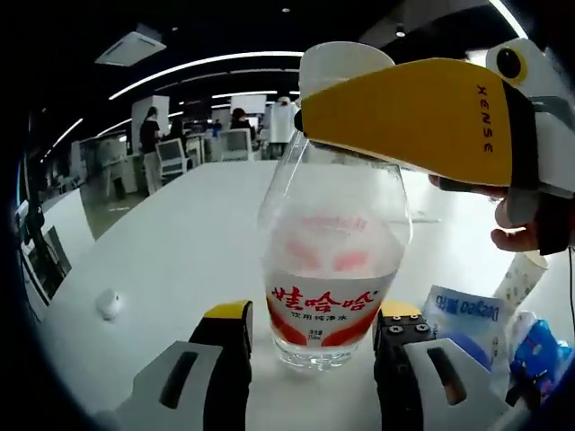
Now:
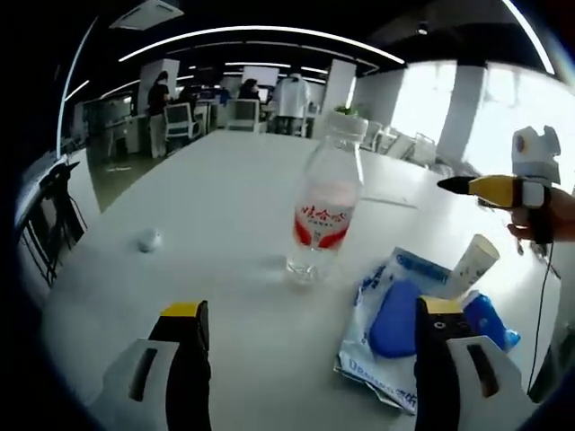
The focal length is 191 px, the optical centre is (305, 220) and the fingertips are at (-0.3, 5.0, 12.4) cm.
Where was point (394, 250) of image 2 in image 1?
[431, 290]
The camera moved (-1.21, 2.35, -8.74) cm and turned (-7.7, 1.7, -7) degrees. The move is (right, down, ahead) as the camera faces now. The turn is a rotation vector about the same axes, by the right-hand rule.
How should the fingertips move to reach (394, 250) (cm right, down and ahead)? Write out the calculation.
In image 1: (431, 290)
Lens distortion: too large to triangulate
Depth by eye ~ 26.4 cm
Right of the camera ~ 13.5 cm
Down from the camera ~ 4.4 cm
From the fingertips = (right, down, depth) - fingertips = (13.5, 4.4, 26.4) - (-0.3, 5.0, 12.4) = (13.8, -0.6, 14.0) cm
Between the fingers? no
